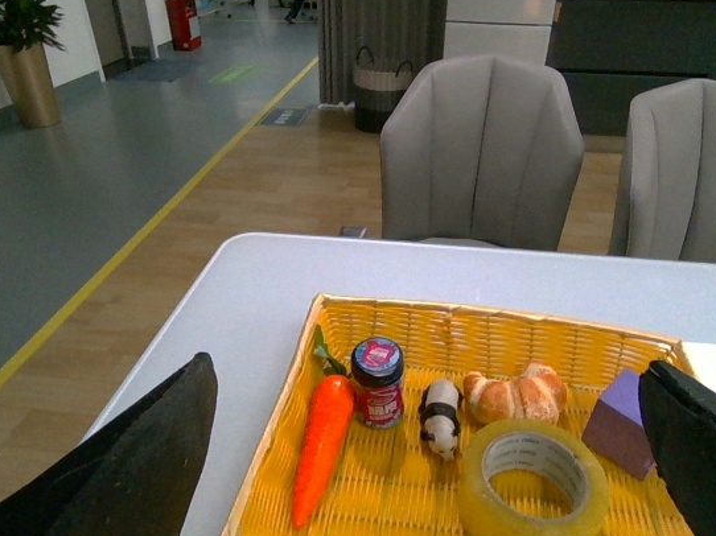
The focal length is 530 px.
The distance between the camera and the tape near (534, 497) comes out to 0.442 metres.
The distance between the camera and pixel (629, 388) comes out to 0.457 metres.
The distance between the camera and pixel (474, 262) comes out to 0.788 metres.
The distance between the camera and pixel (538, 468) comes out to 0.449 metres.
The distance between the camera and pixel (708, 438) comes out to 0.079 metres.
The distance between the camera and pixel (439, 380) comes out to 0.501 metres.
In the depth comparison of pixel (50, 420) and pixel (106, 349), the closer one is pixel (50, 420).
